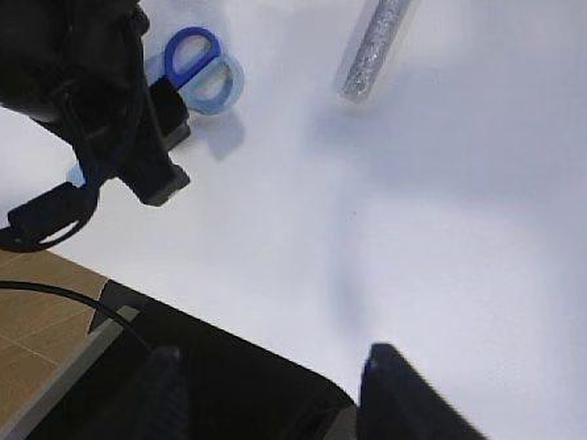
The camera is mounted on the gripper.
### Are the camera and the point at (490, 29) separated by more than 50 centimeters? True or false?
False.

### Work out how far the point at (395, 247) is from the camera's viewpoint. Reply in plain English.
Depth: 34.4 centimeters.

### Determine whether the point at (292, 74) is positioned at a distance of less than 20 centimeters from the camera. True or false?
False.

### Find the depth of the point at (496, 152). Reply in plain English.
The camera is 33.0 centimeters from the point at (496, 152).

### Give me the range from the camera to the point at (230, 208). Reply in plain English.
Roughly 36.5 centimeters from the viewpoint.

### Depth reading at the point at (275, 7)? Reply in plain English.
It's about 35.9 centimeters away.

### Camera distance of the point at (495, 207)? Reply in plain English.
It's roughly 33.2 centimeters from the lens.

